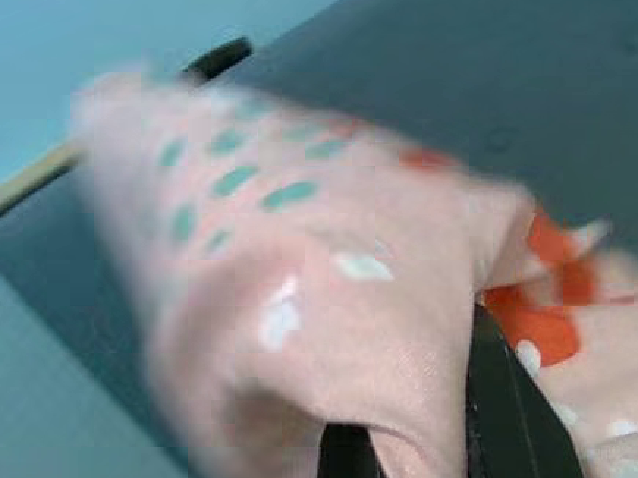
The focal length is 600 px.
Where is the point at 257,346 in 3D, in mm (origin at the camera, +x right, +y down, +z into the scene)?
(-9, 16, 91)

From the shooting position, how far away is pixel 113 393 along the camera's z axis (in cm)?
49.9

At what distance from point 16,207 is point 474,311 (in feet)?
1.556

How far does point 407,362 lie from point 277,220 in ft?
0.156

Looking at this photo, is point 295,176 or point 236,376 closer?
point 236,376

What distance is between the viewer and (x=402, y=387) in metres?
0.070

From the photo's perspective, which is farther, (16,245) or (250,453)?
(16,245)

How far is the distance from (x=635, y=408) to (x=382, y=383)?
0.174ft

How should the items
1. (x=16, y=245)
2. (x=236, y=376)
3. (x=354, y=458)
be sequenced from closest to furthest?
(x=354, y=458)
(x=236, y=376)
(x=16, y=245)

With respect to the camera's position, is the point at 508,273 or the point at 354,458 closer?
the point at 354,458

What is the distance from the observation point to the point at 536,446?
2.70 inches

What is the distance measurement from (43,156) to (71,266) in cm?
12.2

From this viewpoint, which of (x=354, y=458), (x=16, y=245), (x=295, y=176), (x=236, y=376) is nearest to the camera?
(x=354, y=458)

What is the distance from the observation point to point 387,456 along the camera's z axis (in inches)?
2.66

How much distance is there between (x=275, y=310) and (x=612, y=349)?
0.066 m

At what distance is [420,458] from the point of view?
0.219 ft

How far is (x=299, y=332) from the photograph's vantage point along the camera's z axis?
0.084m

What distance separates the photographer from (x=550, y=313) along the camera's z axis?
120 mm

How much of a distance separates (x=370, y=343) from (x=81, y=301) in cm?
45.5

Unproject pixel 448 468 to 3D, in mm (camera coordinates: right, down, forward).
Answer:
(15, 26, 66)

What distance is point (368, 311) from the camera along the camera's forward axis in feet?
0.260

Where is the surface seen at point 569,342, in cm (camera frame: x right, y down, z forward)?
(5.0, 2.1, 11.5)

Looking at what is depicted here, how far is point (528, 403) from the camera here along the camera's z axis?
0.241 ft
